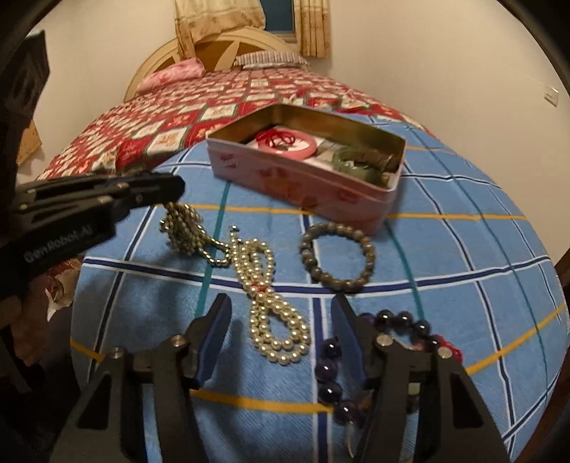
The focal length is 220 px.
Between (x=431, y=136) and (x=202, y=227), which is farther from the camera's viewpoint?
(x=431, y=136)

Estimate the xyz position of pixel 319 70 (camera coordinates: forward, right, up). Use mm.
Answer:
(1712, 430, 1790)

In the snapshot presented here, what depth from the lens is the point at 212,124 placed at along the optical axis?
0.39m

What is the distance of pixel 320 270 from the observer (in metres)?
0.15

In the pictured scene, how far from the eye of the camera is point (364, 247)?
0.16 metres

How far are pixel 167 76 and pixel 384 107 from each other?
5.520 ft

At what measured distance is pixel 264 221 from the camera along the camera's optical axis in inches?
7.40

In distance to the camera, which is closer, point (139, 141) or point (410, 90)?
point (139, 141)

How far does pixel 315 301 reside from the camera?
139 mm

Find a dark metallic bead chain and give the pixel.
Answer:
(185, 232)

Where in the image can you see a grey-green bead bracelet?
(336, 256)

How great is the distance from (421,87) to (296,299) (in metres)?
1.80

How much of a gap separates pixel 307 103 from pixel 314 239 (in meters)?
0.41

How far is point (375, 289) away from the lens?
0.464ft

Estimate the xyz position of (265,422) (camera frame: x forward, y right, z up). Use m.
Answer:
(0.086, -0.006, -0.095)

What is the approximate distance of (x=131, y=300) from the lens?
13.0cm

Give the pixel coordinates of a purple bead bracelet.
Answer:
(329, 378)

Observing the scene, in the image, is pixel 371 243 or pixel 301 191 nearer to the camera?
pixel 371 243

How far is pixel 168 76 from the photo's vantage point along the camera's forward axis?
1.20 m

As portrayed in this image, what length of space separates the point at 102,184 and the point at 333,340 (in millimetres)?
173

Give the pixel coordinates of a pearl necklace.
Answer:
(281,342)
